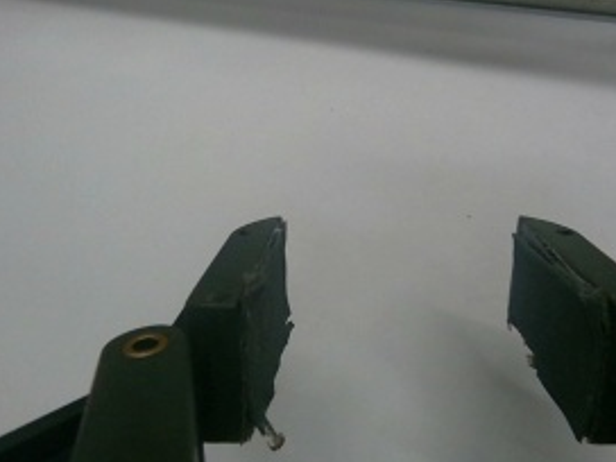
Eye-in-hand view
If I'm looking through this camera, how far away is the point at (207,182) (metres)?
0.180 m
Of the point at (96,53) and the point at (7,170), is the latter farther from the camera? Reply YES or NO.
NO
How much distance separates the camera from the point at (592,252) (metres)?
0.077 m
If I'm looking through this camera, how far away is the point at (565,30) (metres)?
0.183 m
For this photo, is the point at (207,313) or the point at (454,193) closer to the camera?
the point at (207,313)
